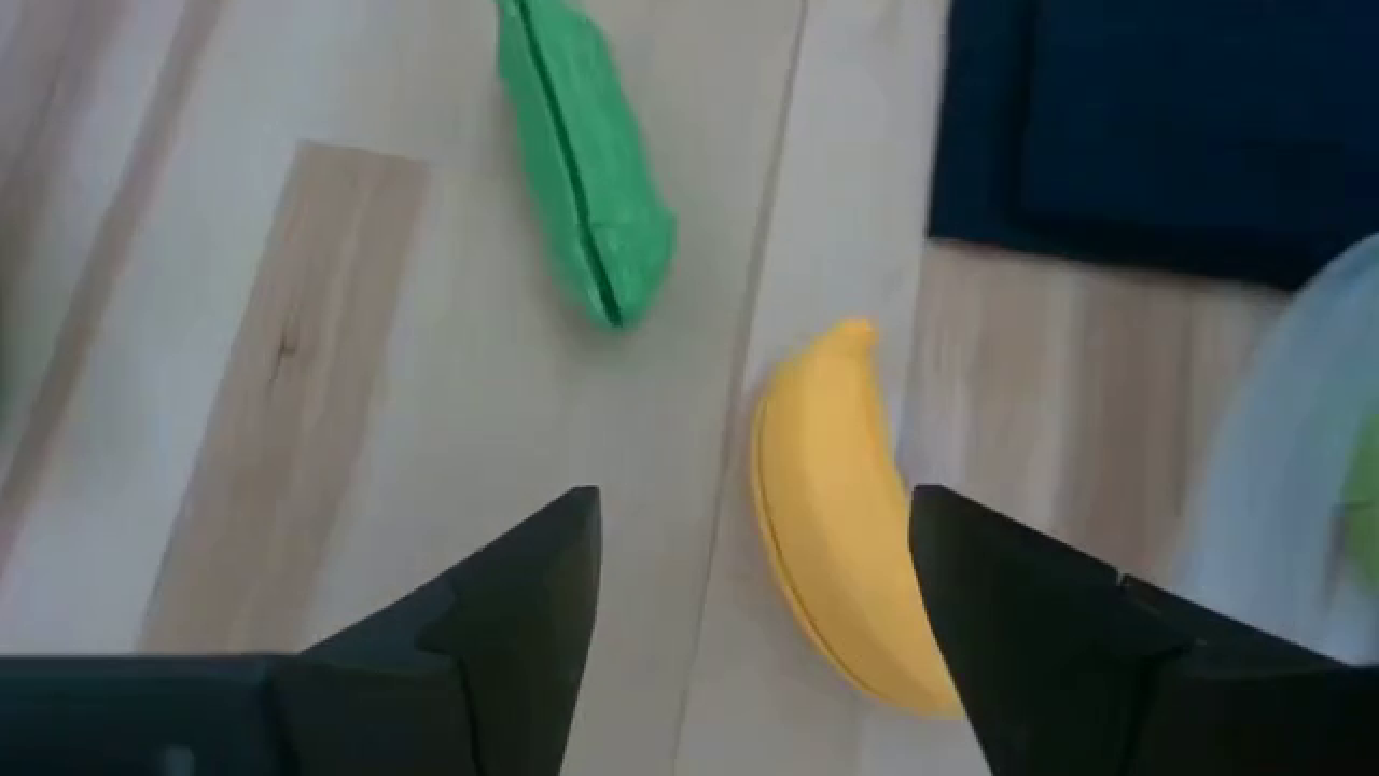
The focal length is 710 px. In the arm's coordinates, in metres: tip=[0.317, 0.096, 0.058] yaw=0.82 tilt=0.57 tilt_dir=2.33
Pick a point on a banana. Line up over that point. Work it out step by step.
Banana: at (830, 499)
Going straight down, the gripper lands at: (721, 523)
Offset right in the image ≈ 0.021 m
Offset up in the image ≈ 0.004 m
Image right, in the arm's axes = (cos(yaw), sin(yaw)) = (cos(0.82), sin(0.82)) = (0.682, 0.731)
Image up, in the arm's axes = (-sin(yaw), cos(yaw)) = (-0.731, 0.682)
Move = offset right × image right + offset up × image up = 0.021 × (0.682, 0.731) + 0.004 × (-0.731, 0.682) = (0.011, 0.018) m
New position = tip + move = (0.317, 0.096) + (0.011, 0.018) = (0.328, 0.114) m
Length of the move = √(0.011² + 0.018²) = 0.021 m
Lined up before the move (within 0.02 m)? 0.021 ≥ 0.02, so no
